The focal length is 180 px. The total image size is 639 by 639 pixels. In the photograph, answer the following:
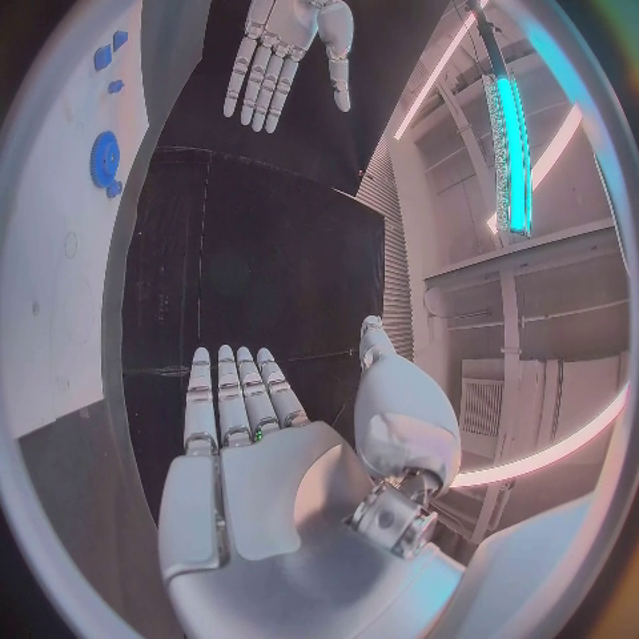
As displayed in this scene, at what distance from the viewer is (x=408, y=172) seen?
5.782ft

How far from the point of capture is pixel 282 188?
816 millimetres

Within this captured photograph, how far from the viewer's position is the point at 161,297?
22.37 inches

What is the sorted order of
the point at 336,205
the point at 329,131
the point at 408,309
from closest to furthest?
the point at 329,131, the point at 336,205, the point at 408,309

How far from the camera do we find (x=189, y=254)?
2.061ft

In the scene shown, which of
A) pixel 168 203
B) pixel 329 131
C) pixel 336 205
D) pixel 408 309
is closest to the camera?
pixel 168 203

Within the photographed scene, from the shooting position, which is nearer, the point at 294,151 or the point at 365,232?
the point at 294,151

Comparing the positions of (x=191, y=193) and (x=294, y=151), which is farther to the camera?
(x=294, y=151)

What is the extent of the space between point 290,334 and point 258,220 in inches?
17.84

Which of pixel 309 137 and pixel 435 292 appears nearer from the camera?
pixel 309 137

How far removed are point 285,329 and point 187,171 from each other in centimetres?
77.3

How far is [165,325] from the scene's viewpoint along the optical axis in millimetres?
575

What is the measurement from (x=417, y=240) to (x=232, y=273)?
1.841 m

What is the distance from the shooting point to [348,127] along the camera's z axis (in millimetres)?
747

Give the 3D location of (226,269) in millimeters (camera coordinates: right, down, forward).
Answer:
(-363, -165, 696)

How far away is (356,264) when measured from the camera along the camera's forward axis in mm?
1044

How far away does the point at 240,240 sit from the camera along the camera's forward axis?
0.723 metres

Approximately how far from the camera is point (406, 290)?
1555 millimetres

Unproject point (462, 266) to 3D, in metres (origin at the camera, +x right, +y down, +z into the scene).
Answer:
(1.513, -0.420, 1.423)

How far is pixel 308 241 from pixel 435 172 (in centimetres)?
241.8

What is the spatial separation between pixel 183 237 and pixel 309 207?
63.2 centimetres

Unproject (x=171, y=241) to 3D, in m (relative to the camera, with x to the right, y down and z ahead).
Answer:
(-0.596, -0.259, 0.589)

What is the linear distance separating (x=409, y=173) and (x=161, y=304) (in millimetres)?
2580
